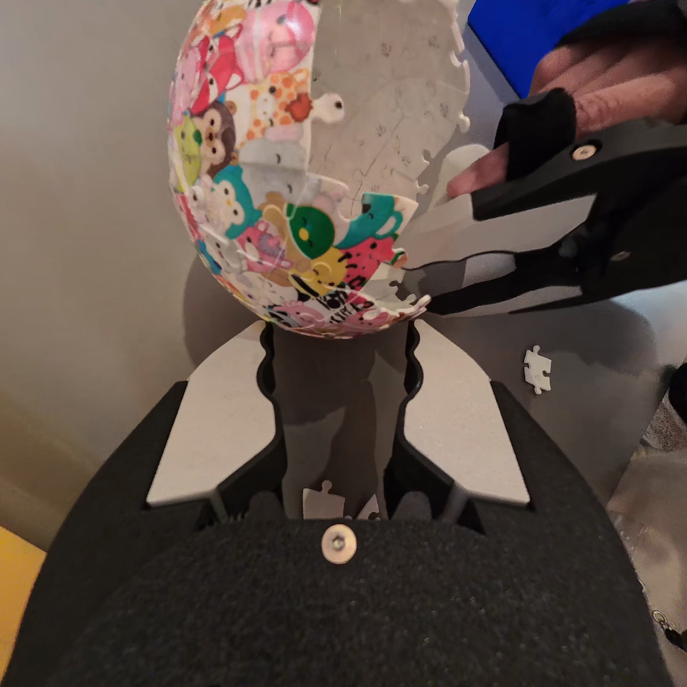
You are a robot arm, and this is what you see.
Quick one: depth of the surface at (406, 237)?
~13.9 cm.
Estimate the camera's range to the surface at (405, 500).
~5.8 cm.
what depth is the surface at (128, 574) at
~4.9 cm.
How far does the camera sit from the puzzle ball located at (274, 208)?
~7.2 cm.
